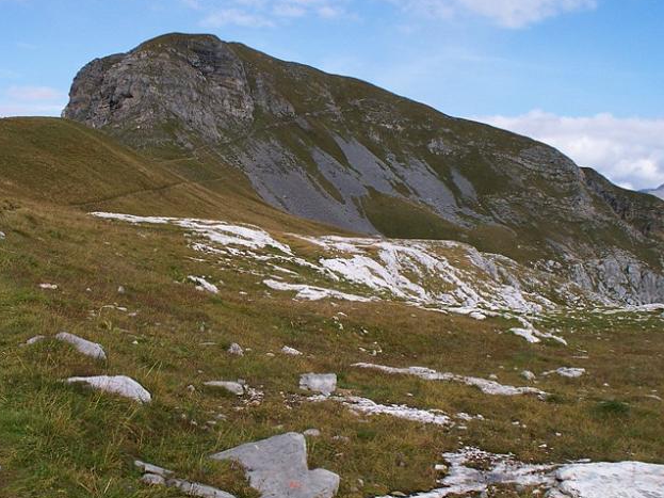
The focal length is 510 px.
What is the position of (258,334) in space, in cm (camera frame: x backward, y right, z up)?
(-2029, -295, -338)

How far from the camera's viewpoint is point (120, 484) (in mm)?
6746

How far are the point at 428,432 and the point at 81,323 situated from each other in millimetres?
9677

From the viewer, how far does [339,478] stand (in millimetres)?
8705

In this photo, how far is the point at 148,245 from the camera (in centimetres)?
3482

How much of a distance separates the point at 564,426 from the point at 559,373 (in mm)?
10797

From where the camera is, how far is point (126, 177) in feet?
242

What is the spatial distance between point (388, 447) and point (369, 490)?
6.49 feet

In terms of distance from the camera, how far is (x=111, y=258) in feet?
88.8

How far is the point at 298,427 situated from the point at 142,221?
45103 millimetres

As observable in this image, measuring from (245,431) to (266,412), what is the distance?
1.74 meters

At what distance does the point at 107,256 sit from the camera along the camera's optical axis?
27.4 meters

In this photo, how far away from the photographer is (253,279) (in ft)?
108

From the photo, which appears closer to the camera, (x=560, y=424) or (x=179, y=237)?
(x=560, y=424)

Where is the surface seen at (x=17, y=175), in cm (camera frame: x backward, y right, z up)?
(-5664, -3651, 850)

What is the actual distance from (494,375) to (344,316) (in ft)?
26.1

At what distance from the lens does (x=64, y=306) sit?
1541 centimetres

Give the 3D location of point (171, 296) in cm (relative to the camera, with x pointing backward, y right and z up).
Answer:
(-2231, -715, -213)

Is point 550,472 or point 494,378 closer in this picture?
point 550,472

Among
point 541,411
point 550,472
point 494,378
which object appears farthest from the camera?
point 494,378

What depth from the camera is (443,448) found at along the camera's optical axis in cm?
1142

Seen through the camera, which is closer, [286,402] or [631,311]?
[286,402]

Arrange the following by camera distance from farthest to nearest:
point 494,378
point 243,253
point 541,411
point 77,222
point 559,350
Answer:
1. point 243,253
2. point 77,222
3. point 559,350
4. point 494,378
5. point 541,411
